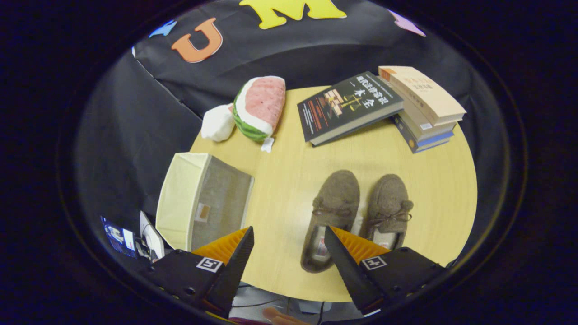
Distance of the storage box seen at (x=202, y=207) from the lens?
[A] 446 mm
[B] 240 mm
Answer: [B] 240 mm
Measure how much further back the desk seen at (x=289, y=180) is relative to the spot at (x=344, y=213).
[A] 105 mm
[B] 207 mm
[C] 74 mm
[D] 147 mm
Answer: [D] 147 mm
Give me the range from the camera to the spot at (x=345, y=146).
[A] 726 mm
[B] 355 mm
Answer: [B] 355 mm
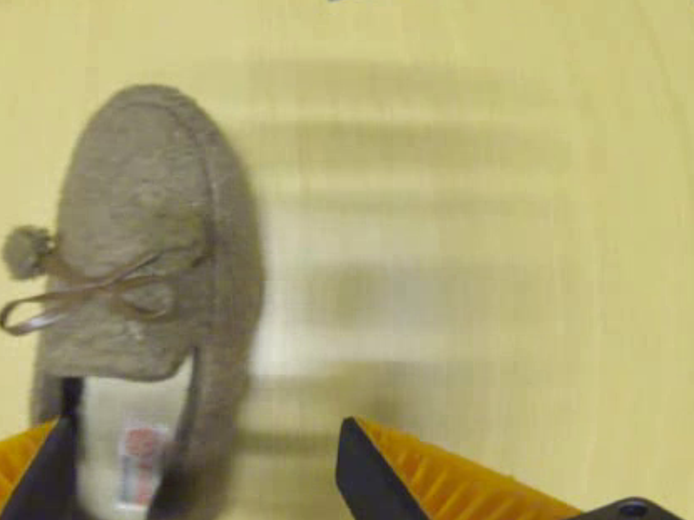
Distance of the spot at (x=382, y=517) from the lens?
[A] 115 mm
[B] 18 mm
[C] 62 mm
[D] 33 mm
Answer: [A] 115 mm
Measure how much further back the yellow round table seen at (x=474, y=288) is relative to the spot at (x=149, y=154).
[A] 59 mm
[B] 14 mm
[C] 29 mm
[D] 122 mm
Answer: [A] 59 mm
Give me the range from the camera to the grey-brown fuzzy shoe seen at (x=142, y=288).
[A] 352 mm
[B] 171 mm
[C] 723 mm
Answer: [B] 171 mm
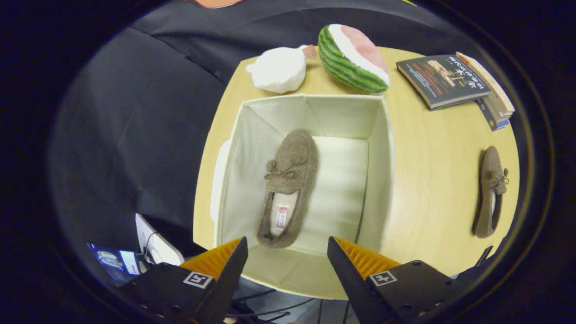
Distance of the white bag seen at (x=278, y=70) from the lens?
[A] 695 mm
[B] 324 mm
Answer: [B] 324 mm
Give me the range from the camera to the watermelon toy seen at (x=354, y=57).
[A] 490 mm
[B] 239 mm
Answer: [B] 239 mm
